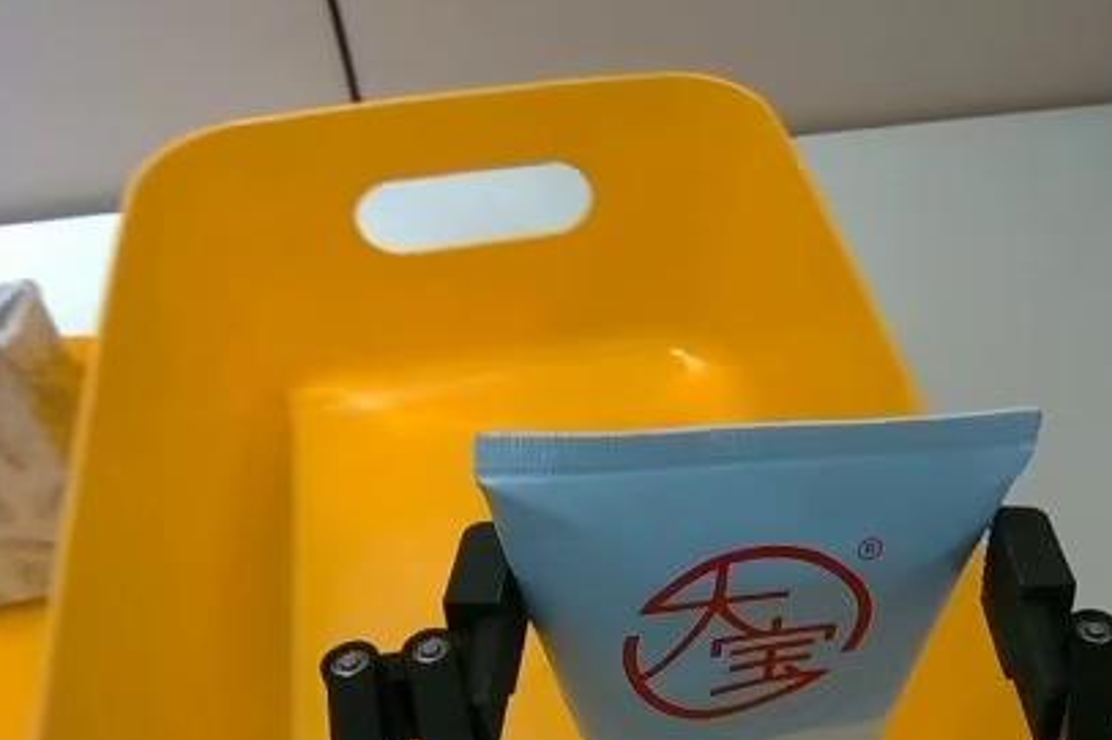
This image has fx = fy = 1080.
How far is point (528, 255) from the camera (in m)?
0.397
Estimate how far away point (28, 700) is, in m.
0.324
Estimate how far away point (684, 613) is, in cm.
16.4
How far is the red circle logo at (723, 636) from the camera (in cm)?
17.1
